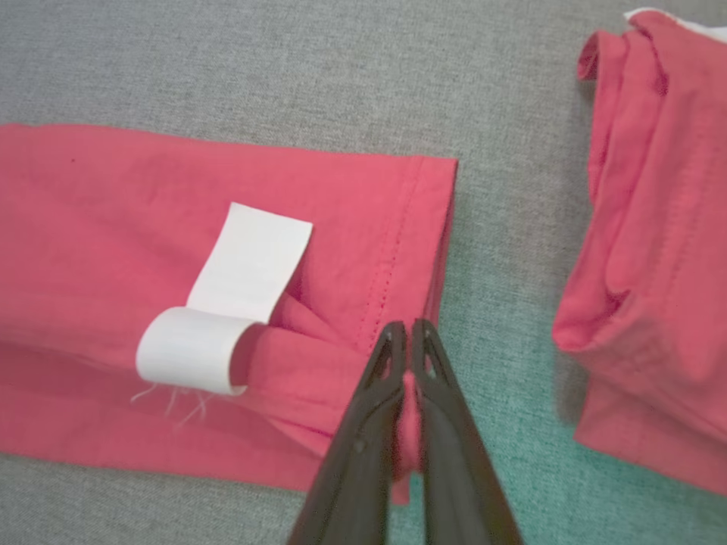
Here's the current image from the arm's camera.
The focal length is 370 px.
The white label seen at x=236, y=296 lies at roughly 4 inches from the camera.
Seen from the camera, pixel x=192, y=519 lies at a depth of 5 inches.
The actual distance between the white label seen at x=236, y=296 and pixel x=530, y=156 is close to 4 inches.
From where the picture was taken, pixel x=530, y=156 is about 5 inches away.
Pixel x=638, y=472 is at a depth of 4 inches.
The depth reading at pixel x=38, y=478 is 6 inches.
